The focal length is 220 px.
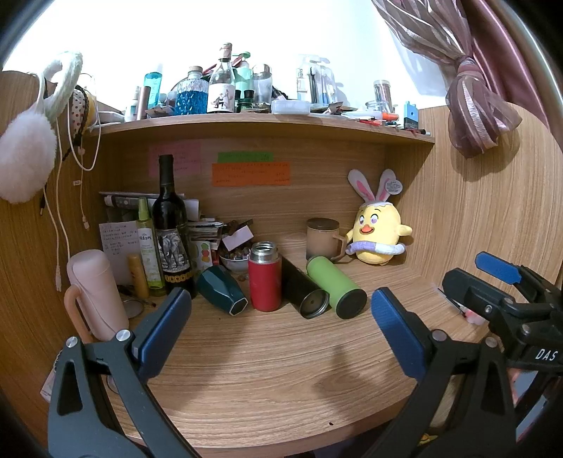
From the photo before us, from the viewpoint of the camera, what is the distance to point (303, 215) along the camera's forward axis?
0.63 meters

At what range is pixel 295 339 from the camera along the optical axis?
323 mm

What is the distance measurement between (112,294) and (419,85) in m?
0.90

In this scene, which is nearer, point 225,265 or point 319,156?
point 225,265

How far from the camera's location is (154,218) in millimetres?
353

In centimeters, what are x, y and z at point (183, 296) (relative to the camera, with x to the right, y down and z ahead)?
(-4.9, 3.4, 9.6)

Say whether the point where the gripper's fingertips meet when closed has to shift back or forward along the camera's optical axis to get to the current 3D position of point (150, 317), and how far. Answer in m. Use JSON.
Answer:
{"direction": "back", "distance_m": 0.055}

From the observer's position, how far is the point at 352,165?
0.61 m

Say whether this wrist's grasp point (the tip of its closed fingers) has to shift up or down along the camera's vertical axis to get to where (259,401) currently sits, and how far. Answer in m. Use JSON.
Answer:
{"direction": "down", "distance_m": 0.182}

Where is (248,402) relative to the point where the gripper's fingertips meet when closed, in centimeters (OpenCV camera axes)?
(-4.1, 18.3, 7.3)

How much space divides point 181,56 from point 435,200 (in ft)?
2.60

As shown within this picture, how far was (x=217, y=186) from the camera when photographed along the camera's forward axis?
0.55 metres

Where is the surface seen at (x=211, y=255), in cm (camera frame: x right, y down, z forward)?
(-16.1, 6.2, 47.5)

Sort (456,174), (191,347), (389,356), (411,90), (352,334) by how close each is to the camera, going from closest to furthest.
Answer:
(389,356), (191,347), (352,334), (456,174), (411,90)

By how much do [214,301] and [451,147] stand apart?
61.5 centimetres

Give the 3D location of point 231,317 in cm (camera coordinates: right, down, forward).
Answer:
(-9.5, 16.8, 37.6)

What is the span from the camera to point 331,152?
58.7cm

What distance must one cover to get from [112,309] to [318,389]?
332mm

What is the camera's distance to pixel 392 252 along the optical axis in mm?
500

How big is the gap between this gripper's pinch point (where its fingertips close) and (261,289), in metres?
0.26

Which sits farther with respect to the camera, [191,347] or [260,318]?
[260,318]

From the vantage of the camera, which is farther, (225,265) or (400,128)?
(225,265)

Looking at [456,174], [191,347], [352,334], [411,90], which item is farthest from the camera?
[411,90]

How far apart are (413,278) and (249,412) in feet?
1.66

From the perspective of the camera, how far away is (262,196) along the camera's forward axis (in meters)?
0.58

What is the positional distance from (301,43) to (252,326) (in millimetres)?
756

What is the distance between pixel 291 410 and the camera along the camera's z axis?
0.632 ft
